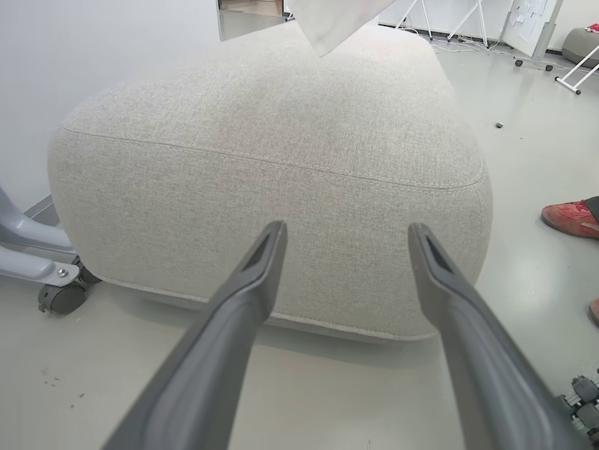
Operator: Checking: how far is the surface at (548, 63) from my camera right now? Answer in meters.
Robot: 2.535
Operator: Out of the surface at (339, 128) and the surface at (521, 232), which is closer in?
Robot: surface at (339, 128)
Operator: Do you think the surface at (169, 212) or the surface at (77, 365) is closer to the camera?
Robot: surface at (169, 212)
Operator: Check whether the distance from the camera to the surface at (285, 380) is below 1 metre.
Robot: Yes.
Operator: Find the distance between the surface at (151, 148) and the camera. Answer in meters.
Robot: 0.339
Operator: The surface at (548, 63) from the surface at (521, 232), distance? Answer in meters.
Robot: 2.977
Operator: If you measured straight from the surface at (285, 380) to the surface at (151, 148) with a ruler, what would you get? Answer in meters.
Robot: 0.366
